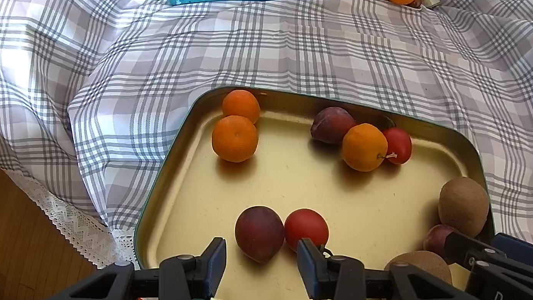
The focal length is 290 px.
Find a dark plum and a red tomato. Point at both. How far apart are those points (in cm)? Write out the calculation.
Dark plum: at (259, 233), depth ≈ 20.2 cm
Red tomato: at (306, 229), depth ≈ 20.9 cm
Gap in the image plane ≈ 3.5 cm
Depth gap = 20.9 - 20.2 = 0.7 cm
Distance = √(gap in the image plane² + depth gap²) = √(3.5² + 0.7²) = 3.6 cm
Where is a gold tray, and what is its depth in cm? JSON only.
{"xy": [357, 219], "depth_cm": 24.4}
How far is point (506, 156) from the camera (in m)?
0.277
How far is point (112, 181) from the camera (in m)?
0.310
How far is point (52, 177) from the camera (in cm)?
36.9
